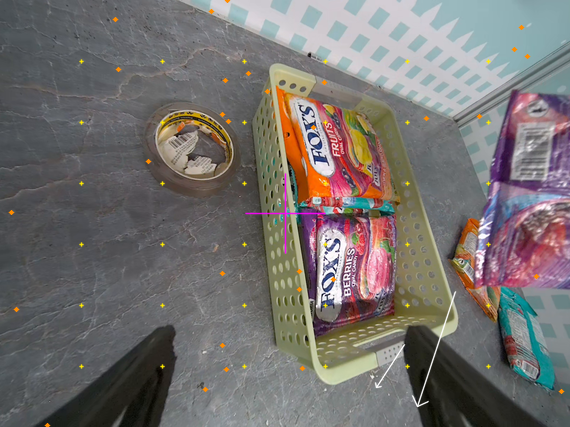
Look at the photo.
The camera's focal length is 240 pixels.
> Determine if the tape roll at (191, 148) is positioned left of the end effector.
Yes.
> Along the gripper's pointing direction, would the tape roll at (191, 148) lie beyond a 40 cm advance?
No.
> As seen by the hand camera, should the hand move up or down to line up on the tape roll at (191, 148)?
Up.
